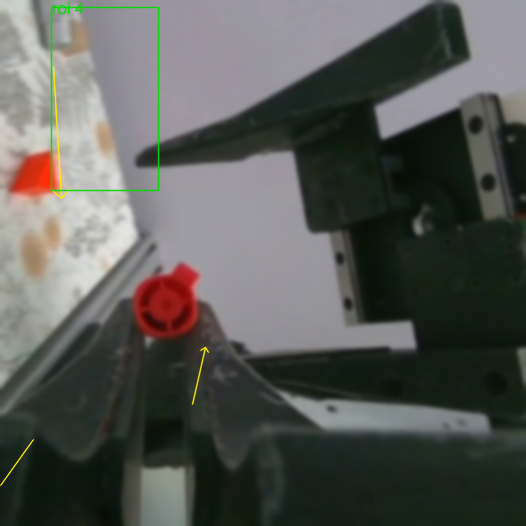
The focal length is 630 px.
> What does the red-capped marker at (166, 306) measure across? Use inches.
0.5in
